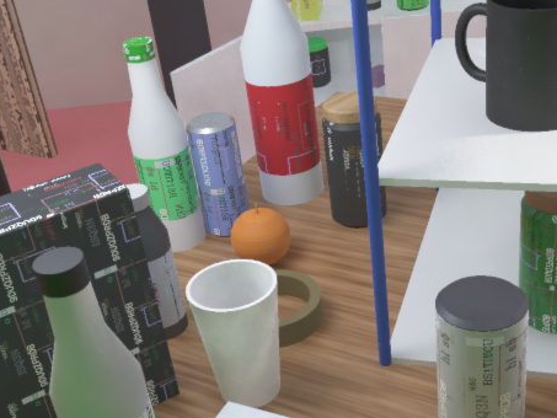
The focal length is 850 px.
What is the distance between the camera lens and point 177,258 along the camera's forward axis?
93.8 centimetres

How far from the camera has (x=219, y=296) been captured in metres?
0.716

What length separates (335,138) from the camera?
0.894m

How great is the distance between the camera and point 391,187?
102.1cm

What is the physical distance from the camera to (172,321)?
80.2 cm

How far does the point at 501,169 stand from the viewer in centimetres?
63.7

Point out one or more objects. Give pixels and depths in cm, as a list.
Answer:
- jar [348,159]: 90.0 cm

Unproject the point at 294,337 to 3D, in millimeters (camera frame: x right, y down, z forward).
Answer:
(15, 118, 775)

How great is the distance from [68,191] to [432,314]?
348mm

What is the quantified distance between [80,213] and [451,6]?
1306 mm

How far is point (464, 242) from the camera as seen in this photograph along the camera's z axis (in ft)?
2.891

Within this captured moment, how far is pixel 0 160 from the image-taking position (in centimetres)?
184.8

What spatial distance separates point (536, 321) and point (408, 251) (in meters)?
0.192

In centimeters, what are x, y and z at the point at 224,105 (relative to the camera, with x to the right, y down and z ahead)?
(-10.9, -21.0, 173.8)
